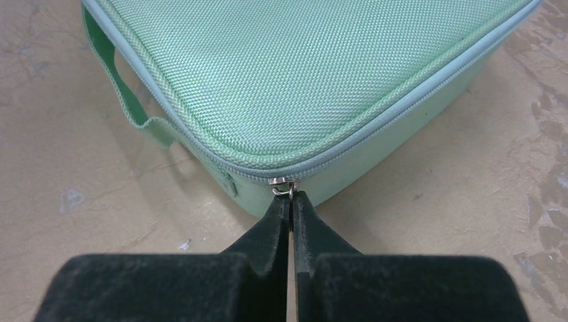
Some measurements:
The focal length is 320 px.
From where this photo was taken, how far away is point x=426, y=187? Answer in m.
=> 0.218 m or so.
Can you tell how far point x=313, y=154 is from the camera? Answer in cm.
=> Estimated at 12.7 cm.
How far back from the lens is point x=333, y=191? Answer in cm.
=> Roughly 20.4 cm from the viewpoint.
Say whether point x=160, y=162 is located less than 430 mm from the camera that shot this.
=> yep
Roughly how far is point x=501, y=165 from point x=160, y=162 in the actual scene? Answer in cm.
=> Best guess: 24.2 cm.
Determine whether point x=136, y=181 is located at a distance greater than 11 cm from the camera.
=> yep
